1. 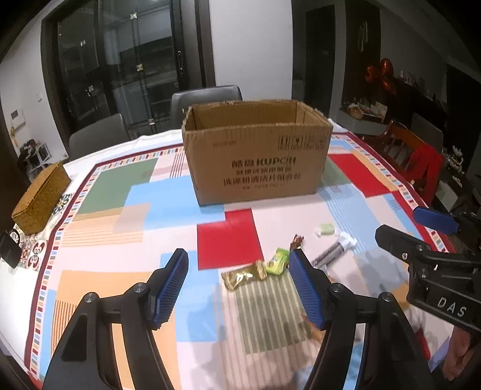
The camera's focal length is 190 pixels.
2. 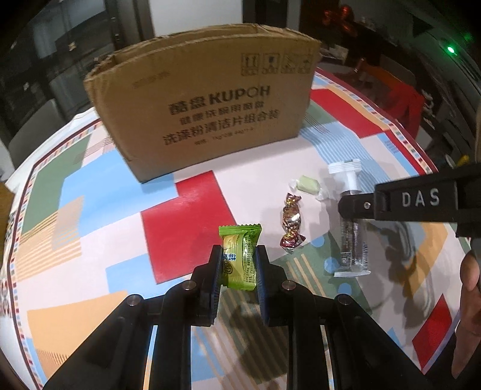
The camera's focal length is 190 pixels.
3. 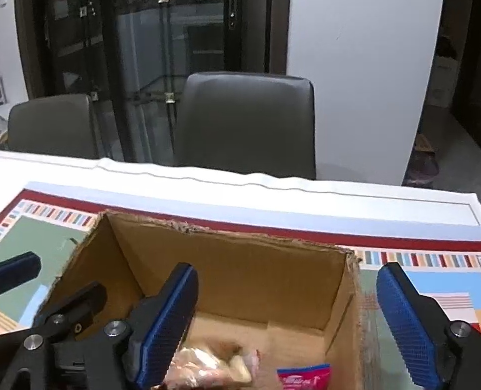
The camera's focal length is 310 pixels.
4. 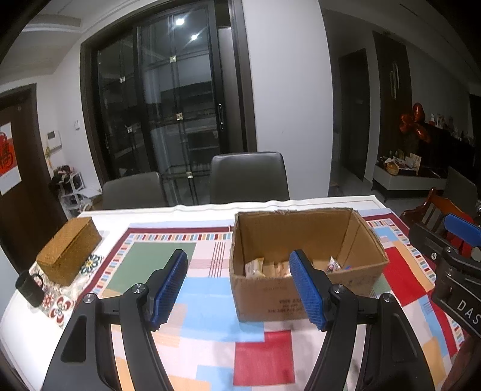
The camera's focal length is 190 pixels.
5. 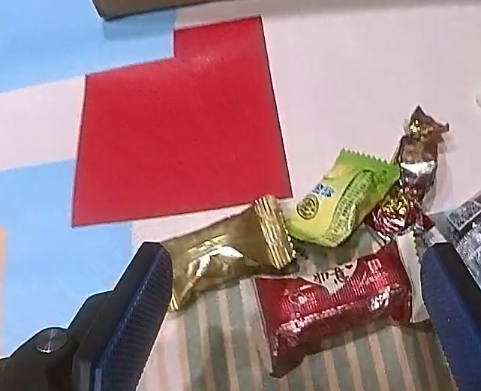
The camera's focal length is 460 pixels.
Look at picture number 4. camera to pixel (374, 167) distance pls 1.96 m
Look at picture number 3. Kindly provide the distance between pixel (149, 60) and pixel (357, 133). 1.05 m
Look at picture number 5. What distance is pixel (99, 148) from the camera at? 0.21 m
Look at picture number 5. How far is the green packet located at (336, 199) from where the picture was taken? 0.16 m
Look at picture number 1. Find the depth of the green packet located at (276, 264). 0.23 m
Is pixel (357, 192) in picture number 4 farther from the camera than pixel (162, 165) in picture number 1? yes
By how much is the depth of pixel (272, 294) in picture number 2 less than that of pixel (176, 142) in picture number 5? 0.13 m
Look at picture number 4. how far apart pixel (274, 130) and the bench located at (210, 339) 1.25 m
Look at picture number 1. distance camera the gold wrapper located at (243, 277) 0.23 m
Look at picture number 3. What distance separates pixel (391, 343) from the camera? 0.30 m
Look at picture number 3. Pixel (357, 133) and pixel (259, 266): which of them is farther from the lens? pixel (357, 133)
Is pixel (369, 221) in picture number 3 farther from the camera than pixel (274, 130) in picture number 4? no
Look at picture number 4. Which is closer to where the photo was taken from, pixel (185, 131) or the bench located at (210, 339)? the bench located at (210, 339)
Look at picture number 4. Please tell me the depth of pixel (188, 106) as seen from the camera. 1.25 m
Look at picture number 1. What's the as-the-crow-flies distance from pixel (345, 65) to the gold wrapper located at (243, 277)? 2.69 m
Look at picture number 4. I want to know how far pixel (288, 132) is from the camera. 1.21 m
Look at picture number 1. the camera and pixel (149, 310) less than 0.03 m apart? no
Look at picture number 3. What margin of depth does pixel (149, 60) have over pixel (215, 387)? 1.11 m
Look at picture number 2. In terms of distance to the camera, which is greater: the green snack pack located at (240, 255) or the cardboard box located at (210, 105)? the cardboard box
